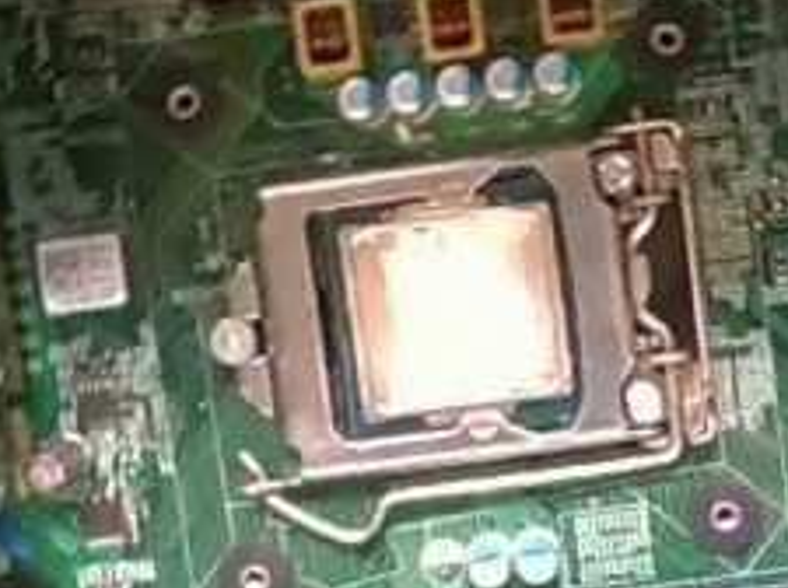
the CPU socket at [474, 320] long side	7.4 cm
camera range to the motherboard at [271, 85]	21.3 cm
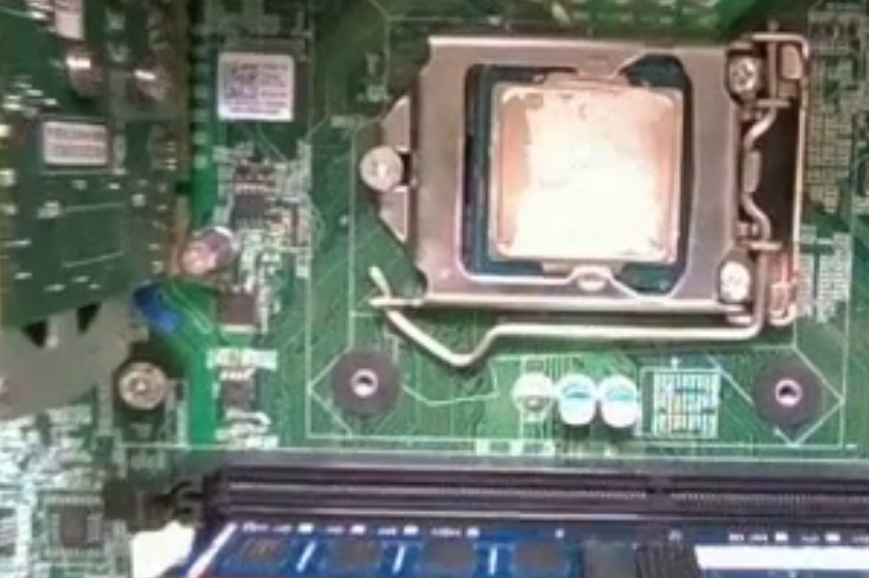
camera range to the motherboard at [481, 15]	19.7 cm
